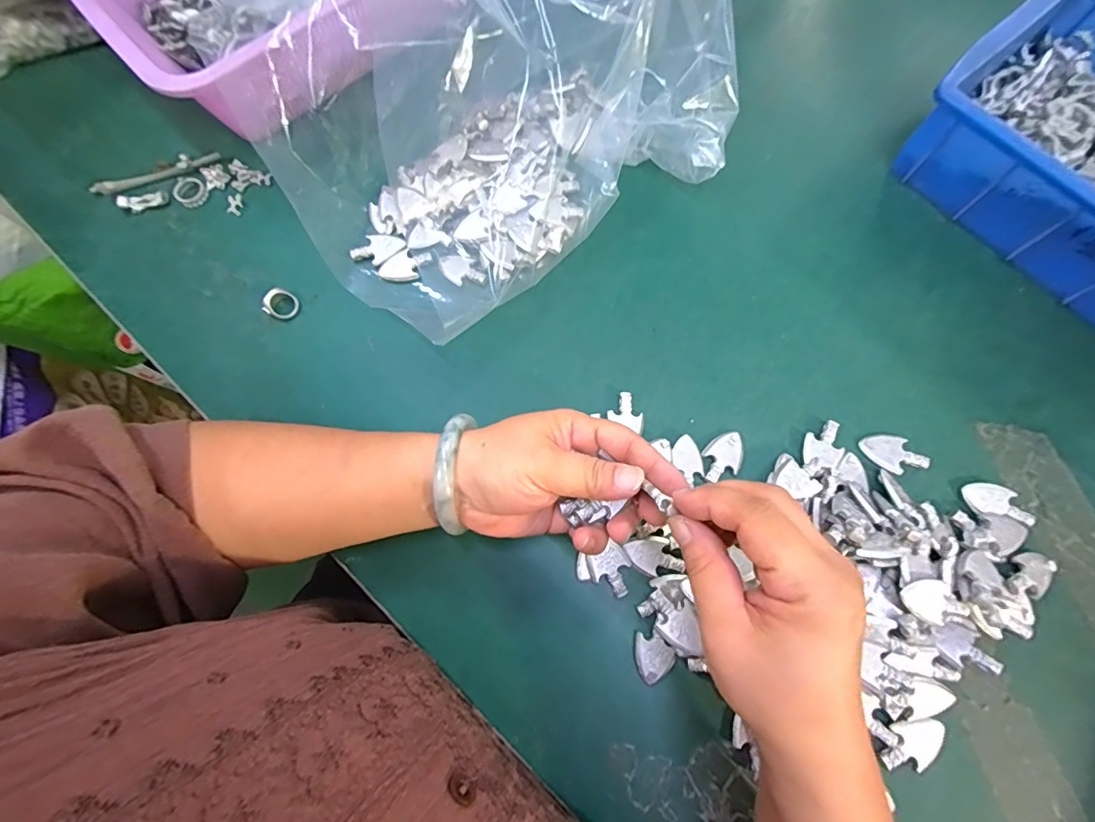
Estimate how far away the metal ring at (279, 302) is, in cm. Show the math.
Edges: (263, 296), (299, 312)
Physical size: about 2.9 cm
Size in the image = sqrt((299 - 263)^2 + (312 - 296)^2) = 39 px
Focal length: about 490 px
Depth = focal length * physical size / size in the image = 490 * 2.9 / 39 = 36.4 cm
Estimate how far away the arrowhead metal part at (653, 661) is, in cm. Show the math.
Edges: (653, 634), (653, 684)
Physical size: about 3.0 cm
Size in the image = 684 - 634 = 50 px
Depth = focal length * physical size / size in the image = 490 * 3.0 / 50 = 29.4 cm
